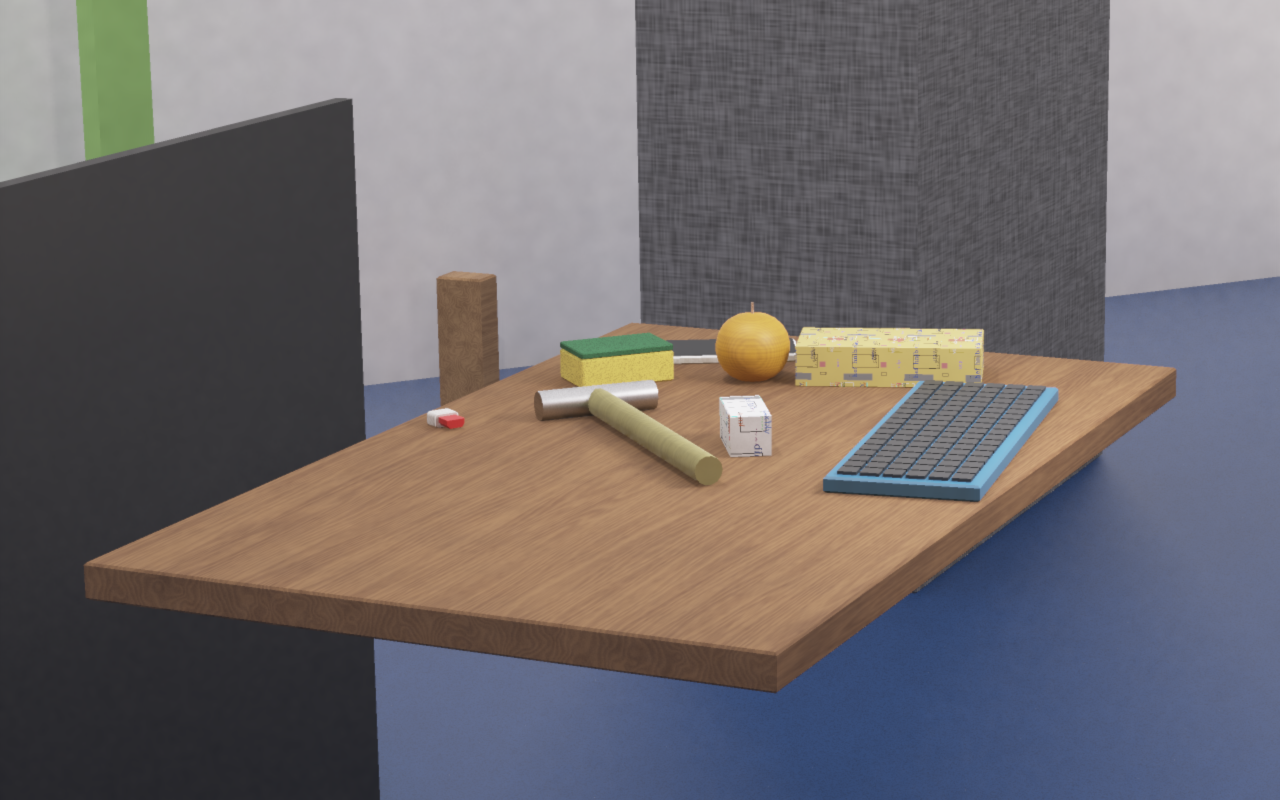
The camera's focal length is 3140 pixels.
What is the depth value of the plug at (445, 419)?
A) 5.8 feet B) 9.1 feet

B

So how far is the plug at (445, 419) from the sponge at (616, 360)?
A) 0.2 feet B) 0.3 feet C) 0.4 feet D) 0.7 feet

D

I want to know how far the spot at (1066, 641) is from the camera.
A) 7.7 feet B) 25.1 feet C) 13.9 feet D) 4.3 feet

C

Tell me how far into the scene the box at (745, 426) sits, measured from the camera.
A) 70.2 feet B) 8.8 feet C) 17.5 feet D) 35.1 feet

B

Could you estimate how far the spot at (925, 402) is from the camera?
A) 9.2 feet B) 20.2 feet

A

Depth of the keyboard at (943, 441) from the viewer?
A) 8.7 feet B) 18.5 feet C) 39.4 feet D) 83.7 feet

A

Is the sponge at (616, 360) less than 6.7 feet out from the lens?
A) No B) Yes

A

how far away is the spot at (193, 783) from the camera in this shot
A) 6.2 feet B) 2.2 feet C) 3.7 feet D) 10.4 feet

D

